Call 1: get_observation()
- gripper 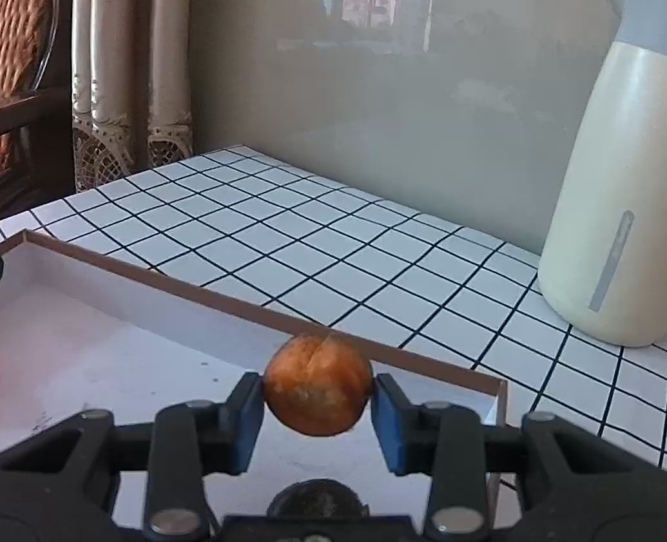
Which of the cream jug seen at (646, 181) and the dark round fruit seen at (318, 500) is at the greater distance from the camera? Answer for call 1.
cream jug
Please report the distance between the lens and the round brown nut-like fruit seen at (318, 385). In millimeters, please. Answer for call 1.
133
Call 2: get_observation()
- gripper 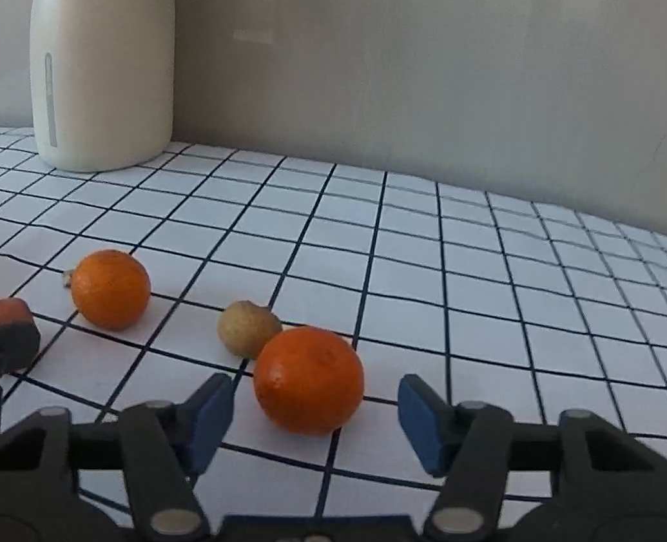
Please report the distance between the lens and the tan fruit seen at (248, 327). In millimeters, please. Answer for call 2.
206
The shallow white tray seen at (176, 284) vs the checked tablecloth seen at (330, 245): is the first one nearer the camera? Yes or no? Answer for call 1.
yes
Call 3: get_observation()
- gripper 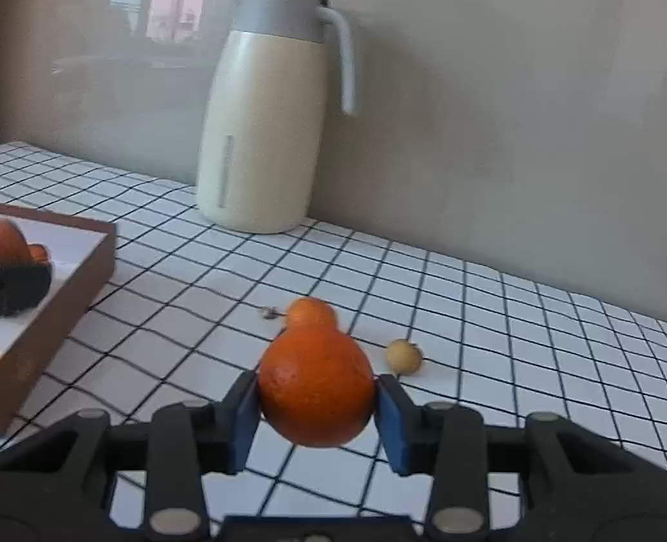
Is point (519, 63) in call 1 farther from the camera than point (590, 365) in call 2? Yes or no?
yes
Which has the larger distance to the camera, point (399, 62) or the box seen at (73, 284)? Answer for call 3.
point (399, 62)
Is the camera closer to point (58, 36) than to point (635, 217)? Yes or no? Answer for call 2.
yes
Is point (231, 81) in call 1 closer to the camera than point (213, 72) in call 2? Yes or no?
no
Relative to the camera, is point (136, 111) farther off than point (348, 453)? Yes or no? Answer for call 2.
yes
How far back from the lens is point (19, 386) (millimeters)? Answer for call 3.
232
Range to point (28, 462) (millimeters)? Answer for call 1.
67
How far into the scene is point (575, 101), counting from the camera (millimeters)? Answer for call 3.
490
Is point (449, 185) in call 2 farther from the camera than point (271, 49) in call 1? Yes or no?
no
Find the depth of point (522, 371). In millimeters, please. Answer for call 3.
383
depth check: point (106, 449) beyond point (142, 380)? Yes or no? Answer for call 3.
no
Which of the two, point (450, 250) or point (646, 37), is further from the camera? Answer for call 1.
point (450, 250)
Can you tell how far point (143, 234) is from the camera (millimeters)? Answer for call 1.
405
